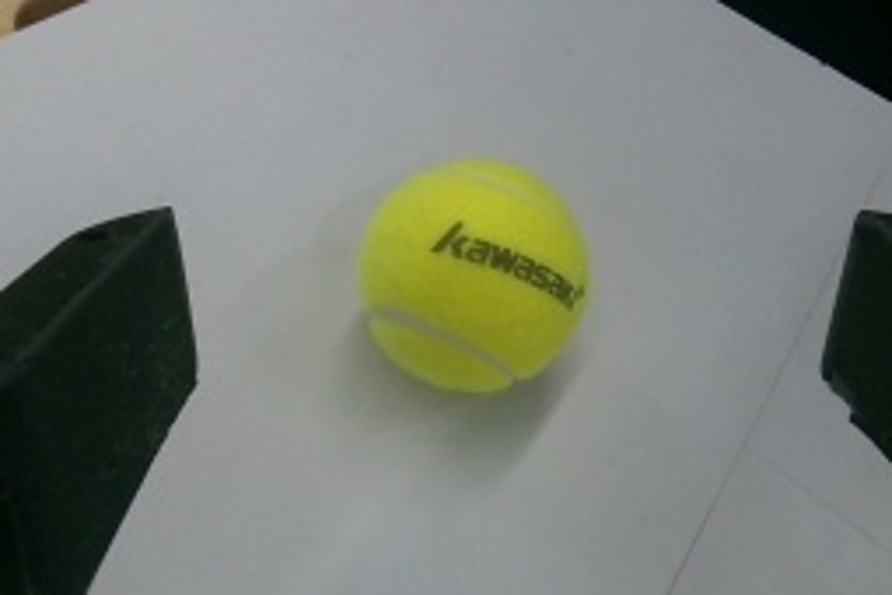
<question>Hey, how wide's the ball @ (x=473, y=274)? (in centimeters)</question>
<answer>6</answer>
